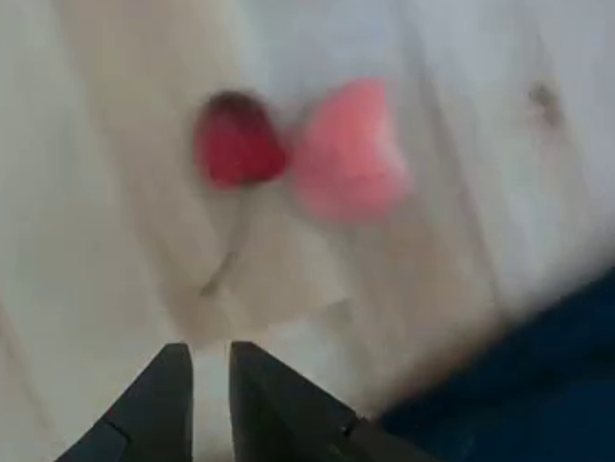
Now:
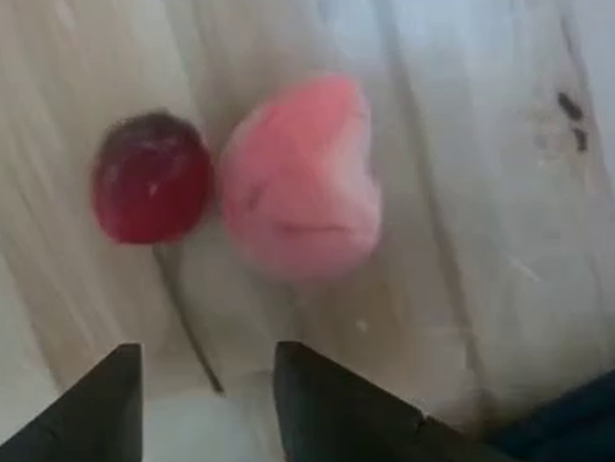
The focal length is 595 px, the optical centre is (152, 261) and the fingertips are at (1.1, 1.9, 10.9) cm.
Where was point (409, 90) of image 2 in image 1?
[430, 86]
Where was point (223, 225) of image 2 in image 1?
[298, 180]
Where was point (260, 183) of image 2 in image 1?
[323, 152]
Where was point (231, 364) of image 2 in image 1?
[310, 295]
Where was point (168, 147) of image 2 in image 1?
[253, 118]
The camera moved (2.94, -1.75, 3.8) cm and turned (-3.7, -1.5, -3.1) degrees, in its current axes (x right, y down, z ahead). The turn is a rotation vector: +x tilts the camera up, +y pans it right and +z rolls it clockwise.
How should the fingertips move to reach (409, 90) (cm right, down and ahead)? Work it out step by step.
Match in image 1: (430, 86)
Lens distortion: small
Without the rotation = (430, 86) rotated by (3.7, 1.5, 3.1) degrees = (466, 57)
Parallax in x = 466 - 409 = 57 px
Pixels from centre = 466 - 152 = 314 px
Depth = (focal length · move right - pixels from centre · move ahead) / parallax = (595 · 2.94 - 314 · 3.8) / 57 = (1749.3 - 1193.2) / 57 = 556.1 / 57 = 9.8 cm
Right of the camera = (x - centre x) · depth / focal length = (409 - 152) · 9.8 / 595 = 4.2 cm
Down from the camera = (y - centre y) · depth / focal length = (90 - 261) · 9.8 / 595 = -2.8 cm
Offset = (right, down, depth) - fingertips = (4.2, -2.8, 9.8) - (1.1, 1.9, 10.9) = (3.1, -4.7, -1.1) cm
Would closing now pinch that exact spot? no
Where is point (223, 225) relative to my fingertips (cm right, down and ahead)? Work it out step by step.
Match in image 1: (298, 180)
Lens distortion: small
Without the rotation = (298, 180) rotated by (3.7, 1.5, 3.1) degrees = (322, 148)
Parallax in x = 322 - 223 = 99 px
Pixels from centre = 322 - 152 = 170 px
Depth = (focal length · move right - pixels from centre · move ahead) / parallax = (595 · 2.94 - 170 · 3.8) / 99 = (1749.3 - 646) / 99 = 1103.3 / 99 = 11.1 cm
Right of the camera = (x - centre x) · depth / focal length = (223 - 152) · 11.1 / 595 = 1.3 cm
Down from the camera = (y - centre y) · depth / focal length = (225 - 261) · 11.1 / 595 = -0.7 cm
Offset = (right, down, depth) - fingertips = (1.3, -0.7, 11.1) - (1.1, 1.9, 10.9) = (0.2, -2.6, 0.2) cm
Would closing now pinch that exact spot? no
